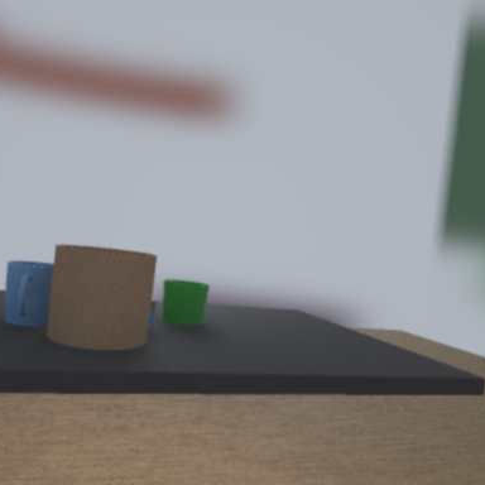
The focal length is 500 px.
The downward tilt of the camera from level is 0°.
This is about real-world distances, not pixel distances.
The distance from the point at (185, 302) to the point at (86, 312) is 30 centimeters.
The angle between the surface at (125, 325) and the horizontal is 89°.
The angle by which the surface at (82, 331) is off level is 89°.
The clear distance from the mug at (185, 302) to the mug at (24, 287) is 21 centimeters.
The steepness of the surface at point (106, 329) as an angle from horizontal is 89°.
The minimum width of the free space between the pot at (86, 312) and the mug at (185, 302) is 14 centimeters.
